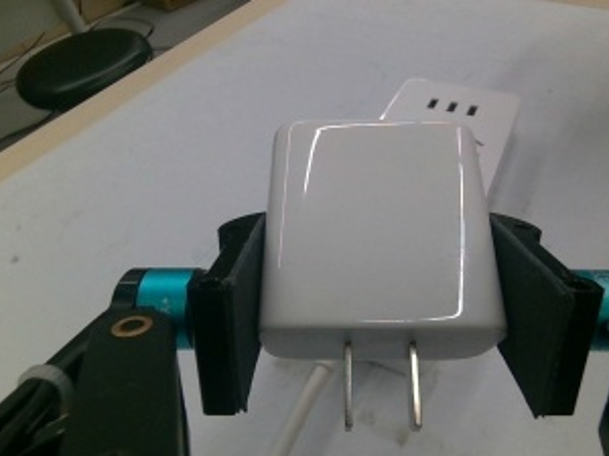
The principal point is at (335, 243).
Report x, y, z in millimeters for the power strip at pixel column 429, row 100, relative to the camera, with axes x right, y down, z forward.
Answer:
(67, -103, 316)
